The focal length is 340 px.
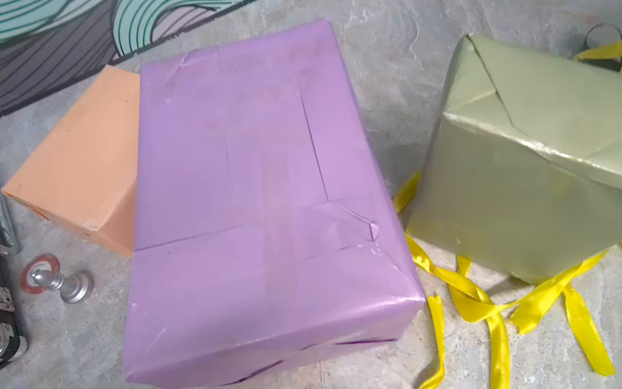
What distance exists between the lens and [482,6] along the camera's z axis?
481mm

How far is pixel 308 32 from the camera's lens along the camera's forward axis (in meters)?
0.295

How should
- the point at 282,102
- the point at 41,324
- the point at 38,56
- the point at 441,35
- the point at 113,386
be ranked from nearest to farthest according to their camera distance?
the point at 282,102 → the point at 113,386 → the point at 41,324 → the point at 441,35 → the point at 38,56

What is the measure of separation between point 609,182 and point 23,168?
483 millimetres

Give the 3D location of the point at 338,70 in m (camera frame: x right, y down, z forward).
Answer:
(0.022, -0.089, 0.271)

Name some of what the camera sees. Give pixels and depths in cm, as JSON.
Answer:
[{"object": "purple box", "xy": [260, 204], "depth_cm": 22.3}]

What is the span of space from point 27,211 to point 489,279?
509 millimetres

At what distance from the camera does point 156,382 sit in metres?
0.208

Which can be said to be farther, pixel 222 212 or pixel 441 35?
pixel 441 35

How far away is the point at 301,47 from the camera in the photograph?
288 mm

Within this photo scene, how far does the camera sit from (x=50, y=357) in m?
0.331

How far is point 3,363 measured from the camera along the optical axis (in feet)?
1.057

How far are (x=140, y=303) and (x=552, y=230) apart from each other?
26.2 cm

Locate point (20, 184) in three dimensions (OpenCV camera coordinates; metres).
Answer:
(-0.282, -0.008, 0.356)

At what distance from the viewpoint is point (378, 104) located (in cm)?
42.0

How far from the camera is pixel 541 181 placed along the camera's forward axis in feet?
0.603

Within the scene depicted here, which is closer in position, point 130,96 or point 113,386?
point 113,386

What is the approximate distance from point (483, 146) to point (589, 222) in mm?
83
